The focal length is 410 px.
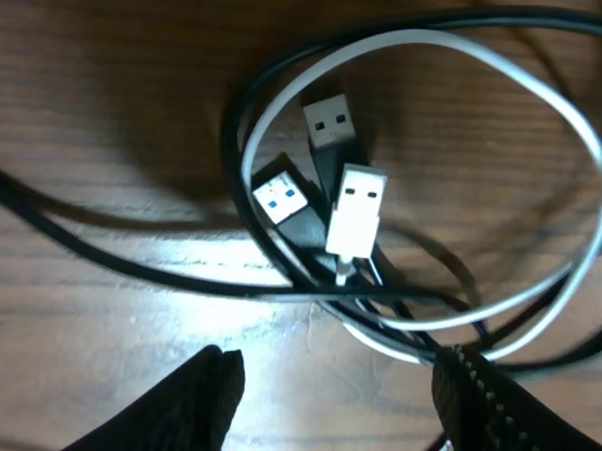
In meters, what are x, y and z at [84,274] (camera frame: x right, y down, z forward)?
(-0.063, 0.015, 0.125)

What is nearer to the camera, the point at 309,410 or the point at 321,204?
the point at 321,204

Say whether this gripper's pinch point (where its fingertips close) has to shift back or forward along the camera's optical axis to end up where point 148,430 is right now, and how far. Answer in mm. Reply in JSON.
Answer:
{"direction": "back", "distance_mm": 33}

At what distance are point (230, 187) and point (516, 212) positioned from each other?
3.77 inches

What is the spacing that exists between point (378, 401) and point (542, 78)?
0.134 metres

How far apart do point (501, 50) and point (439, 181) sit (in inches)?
1.61

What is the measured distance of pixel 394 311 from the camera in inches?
5.69

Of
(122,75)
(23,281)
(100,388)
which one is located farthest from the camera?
(100,388)

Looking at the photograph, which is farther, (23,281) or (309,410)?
(309,410)

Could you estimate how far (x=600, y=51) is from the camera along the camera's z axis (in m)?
0.114

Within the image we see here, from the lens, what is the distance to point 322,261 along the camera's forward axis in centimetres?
13.0

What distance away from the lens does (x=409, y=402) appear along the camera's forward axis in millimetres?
169

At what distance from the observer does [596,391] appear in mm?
186

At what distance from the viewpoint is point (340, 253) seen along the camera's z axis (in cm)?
11.7

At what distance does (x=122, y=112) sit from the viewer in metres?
0.107

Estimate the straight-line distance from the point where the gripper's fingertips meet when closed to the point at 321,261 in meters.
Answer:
0.042

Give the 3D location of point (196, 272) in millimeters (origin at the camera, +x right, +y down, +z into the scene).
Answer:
(-32, 15, 129)

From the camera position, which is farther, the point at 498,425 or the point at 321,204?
the point at 321,204

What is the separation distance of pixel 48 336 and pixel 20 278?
0.070ft

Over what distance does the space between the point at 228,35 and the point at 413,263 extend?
0.090 metres

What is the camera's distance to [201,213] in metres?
0.121

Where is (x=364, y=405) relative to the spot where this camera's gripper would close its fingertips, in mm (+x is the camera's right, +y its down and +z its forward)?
(18, 40, 71)

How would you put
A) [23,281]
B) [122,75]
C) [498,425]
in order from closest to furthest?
[498,425]
[122,75]
[23,281]

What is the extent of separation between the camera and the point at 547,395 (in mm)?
181

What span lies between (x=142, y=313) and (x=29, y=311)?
3.1 centimetres

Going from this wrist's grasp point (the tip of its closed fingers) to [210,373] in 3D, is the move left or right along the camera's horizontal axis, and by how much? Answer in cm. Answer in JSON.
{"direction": "left", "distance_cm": 2.7}

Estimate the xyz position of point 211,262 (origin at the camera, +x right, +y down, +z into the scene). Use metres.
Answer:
(-0.027, 0.011, 0.128)
